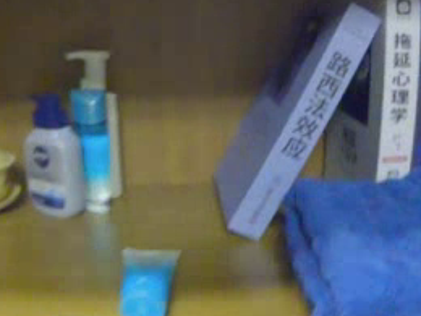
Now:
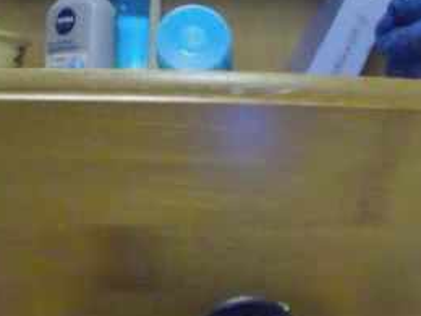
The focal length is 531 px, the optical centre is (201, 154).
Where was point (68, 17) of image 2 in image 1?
[43, 153]
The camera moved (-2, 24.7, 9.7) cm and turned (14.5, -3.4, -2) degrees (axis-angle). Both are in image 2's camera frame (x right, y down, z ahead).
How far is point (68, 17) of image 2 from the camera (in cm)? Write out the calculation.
Match in image 1: (43, 153)
Lens distortion: too large to triangulate
Estimated depth ≈ 40.7 cm
